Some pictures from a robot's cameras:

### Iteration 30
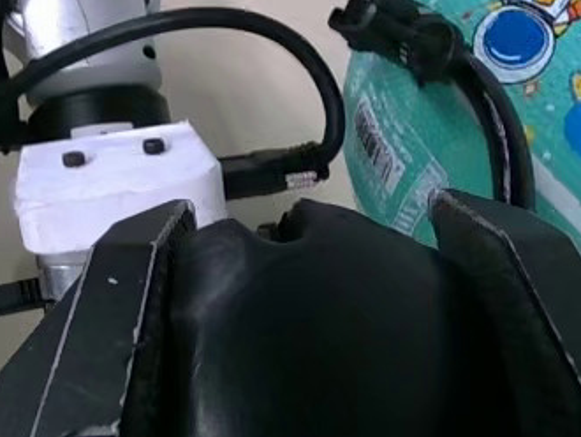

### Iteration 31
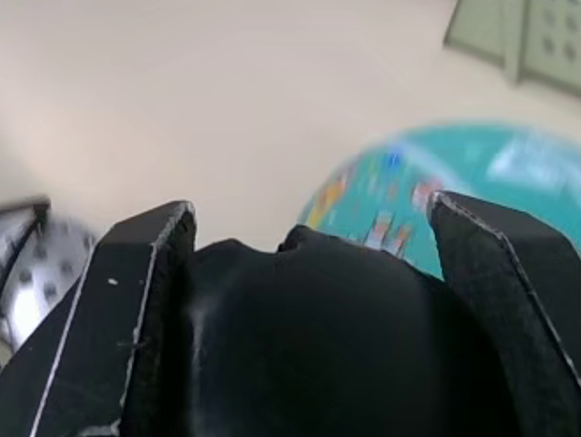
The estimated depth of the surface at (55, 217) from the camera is 31.2 cm.
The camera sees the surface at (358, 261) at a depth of 8.4 cm.
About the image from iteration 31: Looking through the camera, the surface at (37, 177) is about 47.8 cm away.
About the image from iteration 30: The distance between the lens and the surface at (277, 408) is 6.7 cm.
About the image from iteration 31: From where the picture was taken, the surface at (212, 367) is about 7.1 cm away.
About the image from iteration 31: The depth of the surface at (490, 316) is 8.0 cm.
